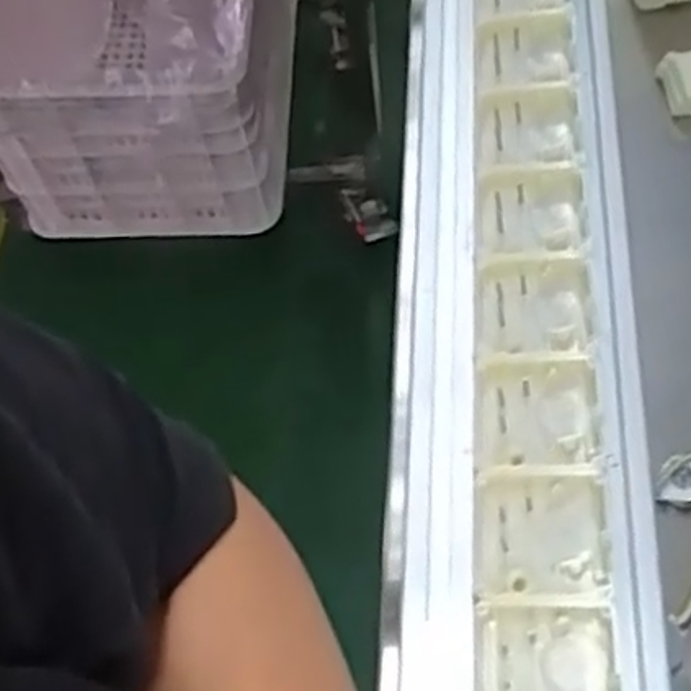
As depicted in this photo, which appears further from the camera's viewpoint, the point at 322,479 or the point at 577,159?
the point at 322,479

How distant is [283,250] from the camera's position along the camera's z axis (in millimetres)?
1519

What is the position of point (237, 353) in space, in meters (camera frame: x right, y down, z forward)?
(-0.174, 0.010, 1.638)

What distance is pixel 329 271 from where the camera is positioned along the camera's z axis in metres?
1.544

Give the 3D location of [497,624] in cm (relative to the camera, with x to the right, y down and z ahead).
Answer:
(5.8, 10.5, 38.6)

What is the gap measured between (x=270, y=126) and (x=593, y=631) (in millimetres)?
1140

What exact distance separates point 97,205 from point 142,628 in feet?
3.941

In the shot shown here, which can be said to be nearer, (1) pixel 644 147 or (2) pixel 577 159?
(2) pixel 577 159

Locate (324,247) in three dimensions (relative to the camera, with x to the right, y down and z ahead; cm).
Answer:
(-3.3, -15.3, 153.1)

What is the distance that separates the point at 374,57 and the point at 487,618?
1.383 m

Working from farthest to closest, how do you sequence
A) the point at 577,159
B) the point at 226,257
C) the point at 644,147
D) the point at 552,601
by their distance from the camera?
the point at 226,257 → the point at 644,147 → the point at 577,159 → the point at 552,601

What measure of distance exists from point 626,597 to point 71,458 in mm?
224

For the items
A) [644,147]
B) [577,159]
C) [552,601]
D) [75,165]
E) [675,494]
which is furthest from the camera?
[75,165]

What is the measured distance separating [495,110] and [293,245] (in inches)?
40.75

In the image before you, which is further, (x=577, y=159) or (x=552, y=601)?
(x=577, y=159)

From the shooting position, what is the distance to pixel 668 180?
0.664 metres

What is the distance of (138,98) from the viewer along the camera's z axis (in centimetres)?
118.1

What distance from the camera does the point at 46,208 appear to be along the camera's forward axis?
1416 mm

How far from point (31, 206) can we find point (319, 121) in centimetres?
55.6

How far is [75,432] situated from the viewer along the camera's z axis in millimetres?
269

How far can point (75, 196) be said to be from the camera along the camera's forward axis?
1.387 meters

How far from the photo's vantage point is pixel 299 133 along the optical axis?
1.783 metres

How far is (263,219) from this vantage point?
146.5cm
